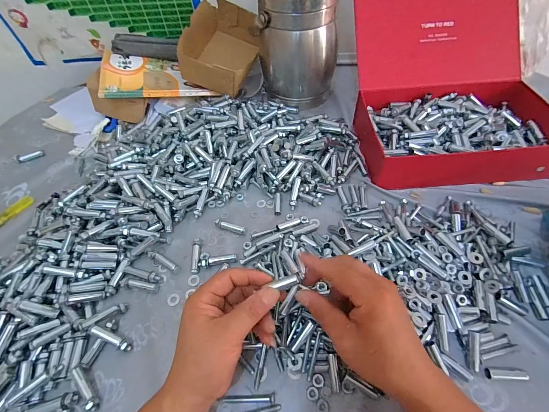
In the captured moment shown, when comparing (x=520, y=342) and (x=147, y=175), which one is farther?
(x=147, y=175)

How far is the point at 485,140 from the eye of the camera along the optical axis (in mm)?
437

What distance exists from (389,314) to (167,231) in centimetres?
34.1

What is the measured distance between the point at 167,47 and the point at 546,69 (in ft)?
4.073

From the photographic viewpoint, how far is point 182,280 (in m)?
0.400

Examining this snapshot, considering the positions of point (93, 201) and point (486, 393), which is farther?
point (93, 201)

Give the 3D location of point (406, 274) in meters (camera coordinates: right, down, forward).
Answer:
(0.168, 0.086, 0.353)

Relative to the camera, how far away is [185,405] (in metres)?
0.242

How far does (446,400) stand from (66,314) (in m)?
0.425

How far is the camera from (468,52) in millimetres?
502

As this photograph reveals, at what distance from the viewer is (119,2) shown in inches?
25.28

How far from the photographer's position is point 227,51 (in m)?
0.663

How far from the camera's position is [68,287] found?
372 millimetres

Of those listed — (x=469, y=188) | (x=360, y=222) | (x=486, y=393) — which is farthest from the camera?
(x=469, y=188)

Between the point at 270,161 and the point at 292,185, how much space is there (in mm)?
57

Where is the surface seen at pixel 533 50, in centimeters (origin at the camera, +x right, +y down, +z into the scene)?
(53.2, -31.9, 56.4)

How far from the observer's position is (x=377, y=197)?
0.461 meters

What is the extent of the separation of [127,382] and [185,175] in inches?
12.40

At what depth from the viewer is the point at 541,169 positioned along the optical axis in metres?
0.441

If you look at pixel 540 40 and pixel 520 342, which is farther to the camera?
pixel 540 40

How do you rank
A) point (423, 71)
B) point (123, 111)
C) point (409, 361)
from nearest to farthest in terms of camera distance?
point (409, 361) < point (423, 71) < point (123, 111)

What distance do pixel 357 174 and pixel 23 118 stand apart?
769mm

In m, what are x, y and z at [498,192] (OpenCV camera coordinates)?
(0.362, -0.022, 0.446)
